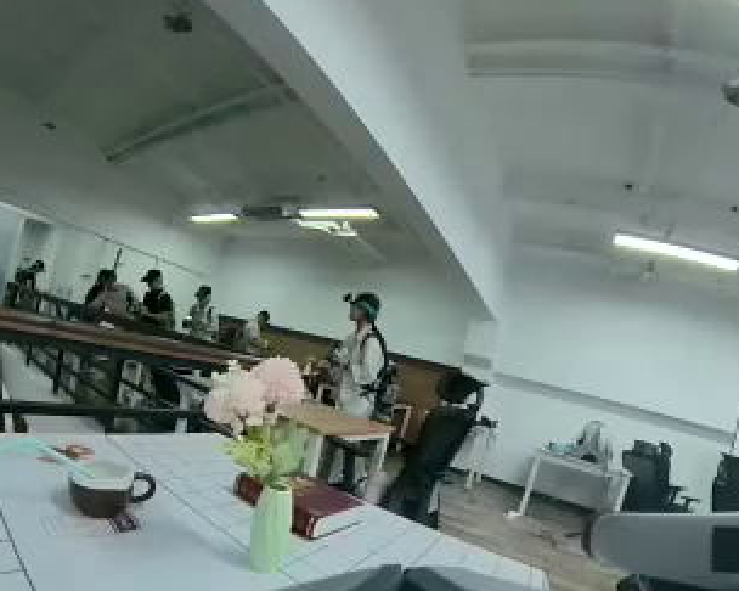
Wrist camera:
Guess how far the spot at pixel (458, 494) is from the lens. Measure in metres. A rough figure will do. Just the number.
3.2
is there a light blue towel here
no
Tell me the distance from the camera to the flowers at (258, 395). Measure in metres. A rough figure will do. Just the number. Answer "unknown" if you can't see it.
0.4
